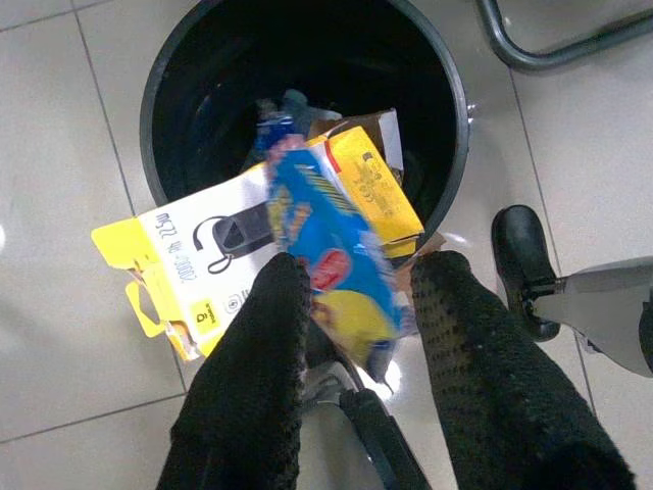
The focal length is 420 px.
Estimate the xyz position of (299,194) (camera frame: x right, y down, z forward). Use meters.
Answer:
(-0.017, -0.028, 0.226)

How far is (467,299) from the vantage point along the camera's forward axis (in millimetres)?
76

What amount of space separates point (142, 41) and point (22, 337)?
0.454 metres

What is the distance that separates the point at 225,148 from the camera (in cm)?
46.8

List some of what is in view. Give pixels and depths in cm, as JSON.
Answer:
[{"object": "round black bin", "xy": [164, 92], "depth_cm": 32.6}]

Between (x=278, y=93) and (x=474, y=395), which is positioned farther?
(x=278, y=93)

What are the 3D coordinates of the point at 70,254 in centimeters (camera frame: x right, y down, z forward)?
(-37.1, 1.2, 58.7)

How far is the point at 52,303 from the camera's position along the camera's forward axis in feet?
1.944

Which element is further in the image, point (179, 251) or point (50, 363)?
point (50, 363)

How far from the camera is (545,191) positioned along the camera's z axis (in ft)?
1.907

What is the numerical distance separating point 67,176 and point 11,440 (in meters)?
0.402

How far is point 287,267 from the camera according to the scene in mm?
89

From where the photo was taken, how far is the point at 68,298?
1.944 feet

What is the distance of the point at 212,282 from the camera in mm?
282

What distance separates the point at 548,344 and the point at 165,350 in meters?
0.546

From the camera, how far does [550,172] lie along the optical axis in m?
0.578

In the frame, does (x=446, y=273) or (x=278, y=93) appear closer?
(x=446, y=273)
